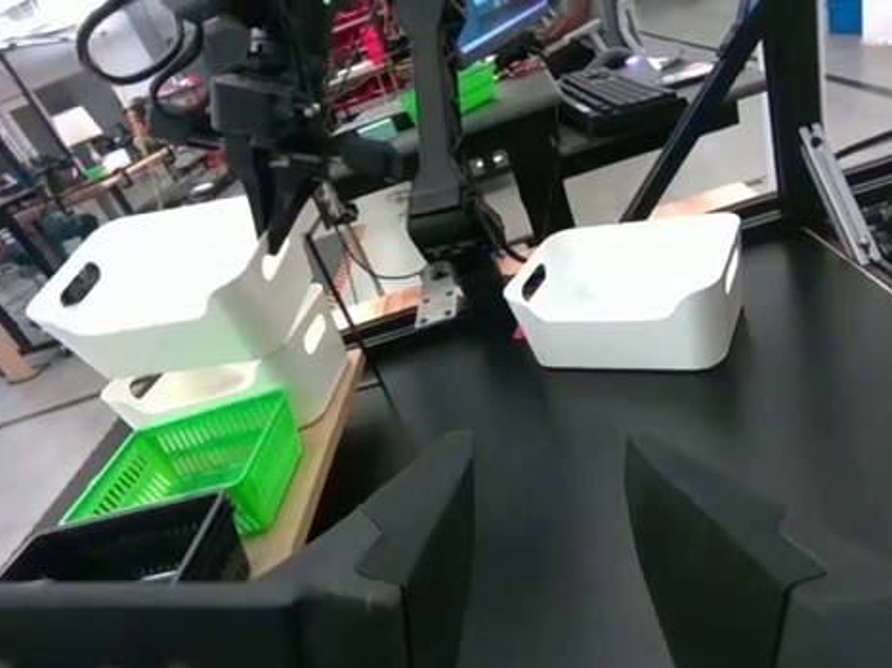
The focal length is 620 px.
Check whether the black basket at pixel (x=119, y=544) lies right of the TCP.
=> no
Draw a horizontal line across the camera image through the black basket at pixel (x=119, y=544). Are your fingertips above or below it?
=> above
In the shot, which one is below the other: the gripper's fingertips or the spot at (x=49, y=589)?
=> the spot at (x=49, y=589)
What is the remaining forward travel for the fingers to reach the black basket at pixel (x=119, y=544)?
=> 24.3cm
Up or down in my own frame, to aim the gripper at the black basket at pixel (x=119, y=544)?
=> down
